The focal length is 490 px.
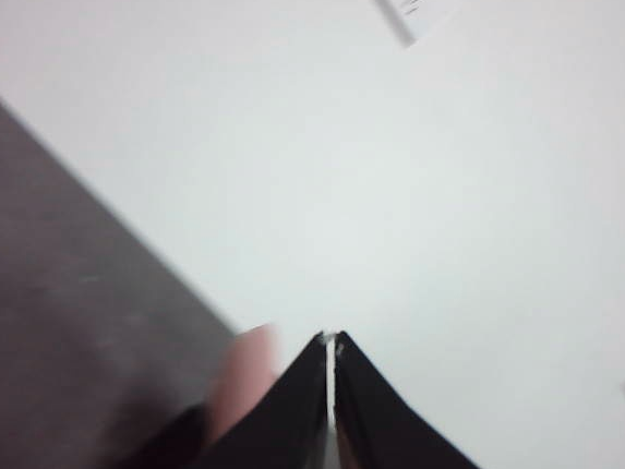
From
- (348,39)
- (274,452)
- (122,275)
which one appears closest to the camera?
(274,452)

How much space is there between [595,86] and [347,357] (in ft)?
2.75

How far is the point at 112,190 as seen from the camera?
0.71m

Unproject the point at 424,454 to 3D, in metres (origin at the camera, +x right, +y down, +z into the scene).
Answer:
(0.016, 0.032, 0.072)

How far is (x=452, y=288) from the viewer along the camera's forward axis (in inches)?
32.45

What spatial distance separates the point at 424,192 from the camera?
785 millimetres

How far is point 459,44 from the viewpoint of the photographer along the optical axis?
2.437 ft

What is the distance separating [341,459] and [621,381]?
99.0 centimetres

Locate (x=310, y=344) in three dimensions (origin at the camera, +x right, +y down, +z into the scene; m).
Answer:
(0.000, 0.025, 0.113)

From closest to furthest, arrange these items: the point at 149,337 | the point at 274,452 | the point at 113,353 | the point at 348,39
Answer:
the point at 274,452 < the point at 113,353 < the point at 149,337 < the point at 348,39

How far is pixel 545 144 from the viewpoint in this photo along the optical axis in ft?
2.58

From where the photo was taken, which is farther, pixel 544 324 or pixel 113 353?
pixel 544 324

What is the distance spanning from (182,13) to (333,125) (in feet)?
0.84

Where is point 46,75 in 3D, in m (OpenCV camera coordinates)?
(-0.347, -0.208, 0.662)

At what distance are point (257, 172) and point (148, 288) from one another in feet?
0.74

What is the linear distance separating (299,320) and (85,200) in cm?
36.0

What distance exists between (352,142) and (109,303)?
16.21 inches

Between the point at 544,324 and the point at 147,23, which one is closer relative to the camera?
the point at 147,23

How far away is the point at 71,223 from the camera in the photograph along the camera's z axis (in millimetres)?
594

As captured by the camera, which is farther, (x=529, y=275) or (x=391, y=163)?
(x=529, y=275)

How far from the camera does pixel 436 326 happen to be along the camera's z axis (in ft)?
2.74

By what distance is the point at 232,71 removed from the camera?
0.70 meters

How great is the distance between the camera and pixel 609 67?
30.14 inches
